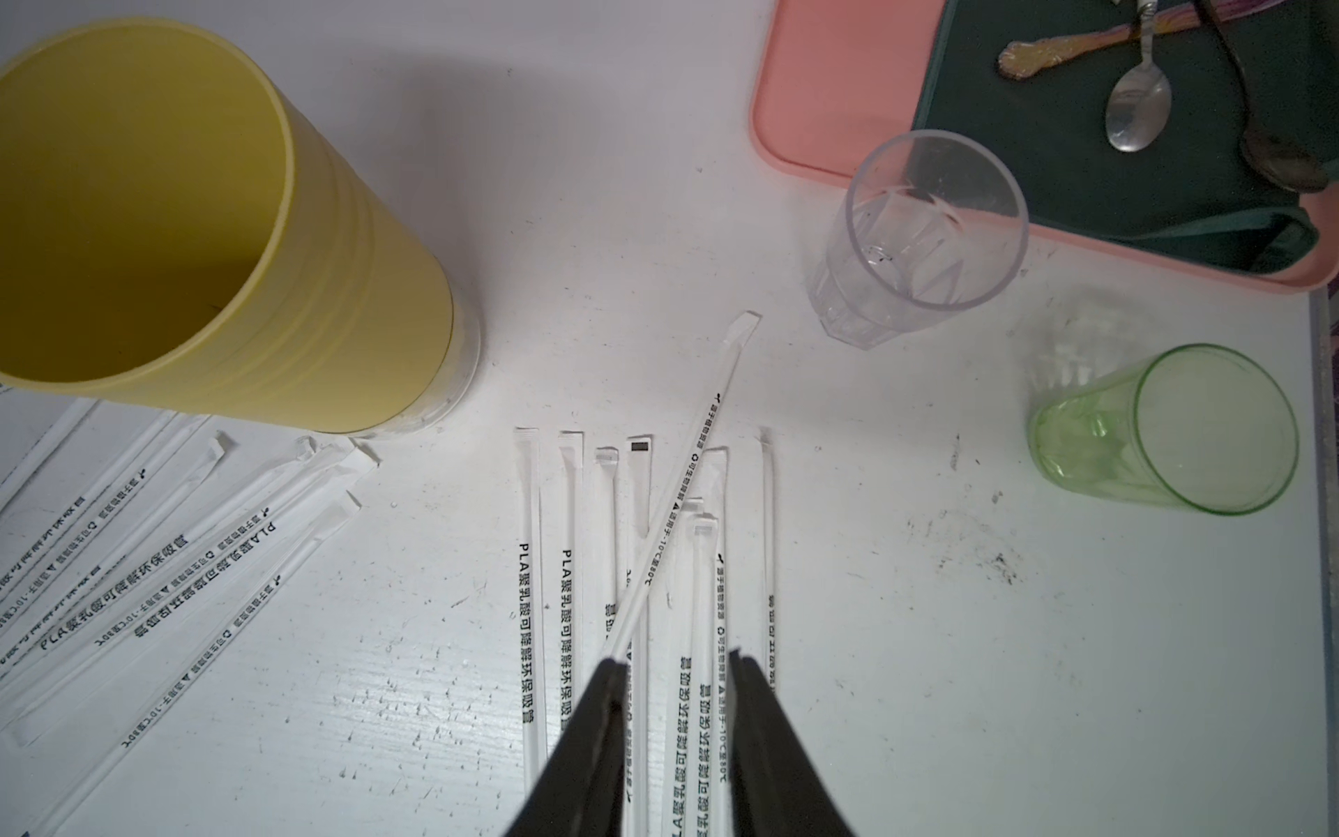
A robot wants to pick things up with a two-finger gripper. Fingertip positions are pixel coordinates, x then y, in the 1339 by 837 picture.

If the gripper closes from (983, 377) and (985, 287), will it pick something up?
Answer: No

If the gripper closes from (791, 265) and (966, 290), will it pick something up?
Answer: No

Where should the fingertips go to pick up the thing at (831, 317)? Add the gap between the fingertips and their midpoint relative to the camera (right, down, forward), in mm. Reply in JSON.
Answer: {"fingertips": [[836, 183], [905, 349]], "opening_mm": 90, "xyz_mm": [102, -72, 242]}

